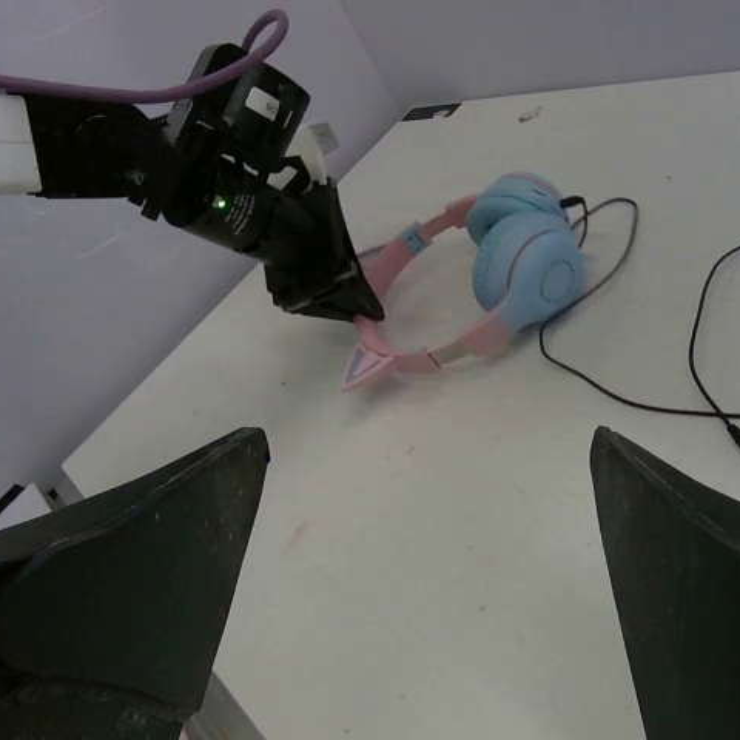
Operator: In terms of the image's left and right, which way does the pink headband go to reach the light blue ear cup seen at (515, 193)?
Robot: right
Operator: For the headphones, the stationary target, which direction must the pink headband be moved horizontally in the image?
Robot: right
Operator: After a forward step of 40 cm, would the gripper's fingertips sit short of the headphones?
Robot: No.
Operator: In the frame, which way do you look from the light blue ear cup to find the pink headband: down or up?
Robot: down
